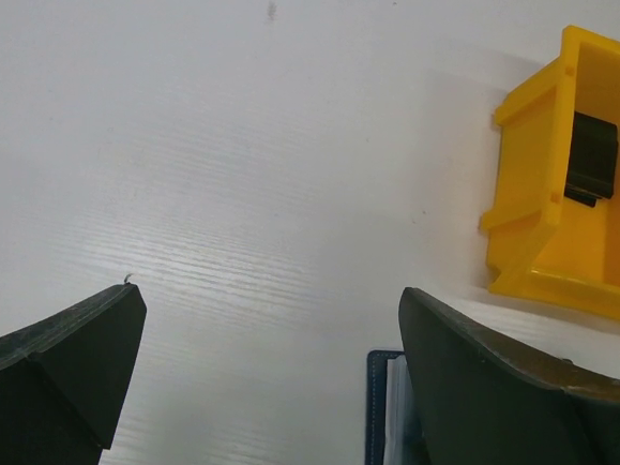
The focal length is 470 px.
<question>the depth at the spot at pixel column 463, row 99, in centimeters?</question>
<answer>Estimated at 38.0 cm.</answer>
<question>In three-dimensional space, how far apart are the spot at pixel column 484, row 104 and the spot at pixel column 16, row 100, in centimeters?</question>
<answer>~34.8 cm</answer>
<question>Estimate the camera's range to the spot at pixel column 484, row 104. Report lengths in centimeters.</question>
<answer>It's 38.4 cm away.</answer>
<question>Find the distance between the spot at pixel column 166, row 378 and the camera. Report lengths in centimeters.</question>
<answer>Roughly 28.7 cm.</answer>
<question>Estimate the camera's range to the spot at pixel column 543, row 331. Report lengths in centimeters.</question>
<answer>35.3 cm from the camera.</answer>
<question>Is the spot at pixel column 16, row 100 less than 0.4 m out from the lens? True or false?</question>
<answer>True.</answer>
